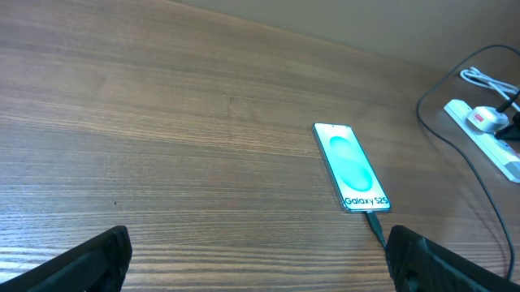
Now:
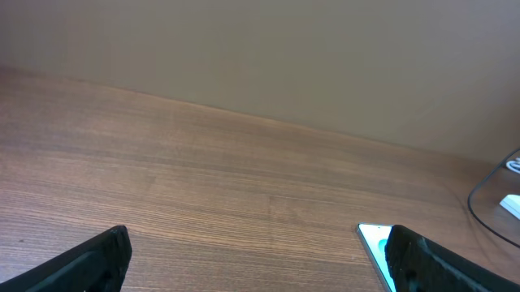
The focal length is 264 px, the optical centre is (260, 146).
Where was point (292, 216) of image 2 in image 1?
[252, 115]
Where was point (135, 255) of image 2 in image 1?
[92, 151]
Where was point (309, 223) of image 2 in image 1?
[267, 122]
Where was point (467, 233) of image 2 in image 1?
[409, 132]
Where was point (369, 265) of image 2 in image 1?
[319, 158]
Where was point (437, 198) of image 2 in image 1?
[391, 102]
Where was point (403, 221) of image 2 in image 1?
[356, 122]
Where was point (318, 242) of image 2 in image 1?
[274, 138]
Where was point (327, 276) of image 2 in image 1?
[280, 167]
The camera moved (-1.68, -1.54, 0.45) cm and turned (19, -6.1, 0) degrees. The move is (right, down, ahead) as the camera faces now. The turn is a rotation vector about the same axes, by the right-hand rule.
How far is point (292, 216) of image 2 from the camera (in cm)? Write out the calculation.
Match in image 1: (252, 115)
Lens distortion: small
Without the rotation = (252, 115) rotated by (-19, 6.1, 0) degrees = (281, 204)
Parallax in y = 204 - 216 = -12 px
Pixels from centre = 204 - 146 = 58 px
Depth = (focal length × move down - pixels from centre × move ahead) / parallax = (264 × (-1.54) - 58 × 0.45) / (-12) = (-406.56 - 26.1) / (-12) = -432.66 / (-12) = 36.1 cm
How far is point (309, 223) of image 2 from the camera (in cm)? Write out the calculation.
Match in image 1: (267, 122)
Lens distortion: small
Without the rotation = (267, 122) rotated by (-19, 6.1, 0) degrees = (296, 211)
Parallax in x = 296 - 309 = -13 px
Pixels from centre = 296 - 260 = 36 px
Depth = (focal length × move right - pixels from centre × move ahead) / parallax = (264 × (-1.68) - 36 × 0.45) / (-13) = (-443.52 - 16.2) / (-13) = -459.72 / (-13) = 35.4 cm
